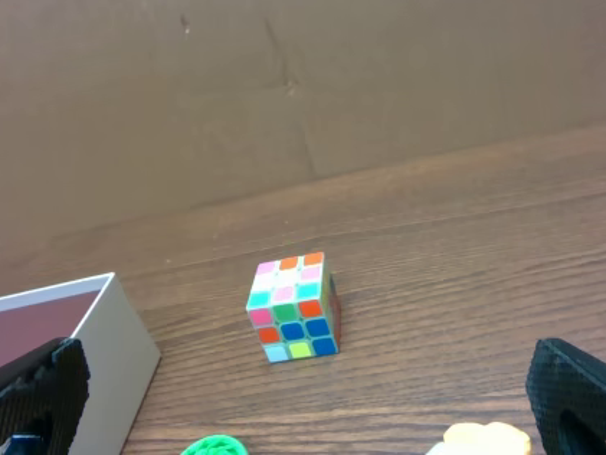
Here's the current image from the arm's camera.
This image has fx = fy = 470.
gripper tip distance to the multicoloured puzzle cube ... 241 millimetres
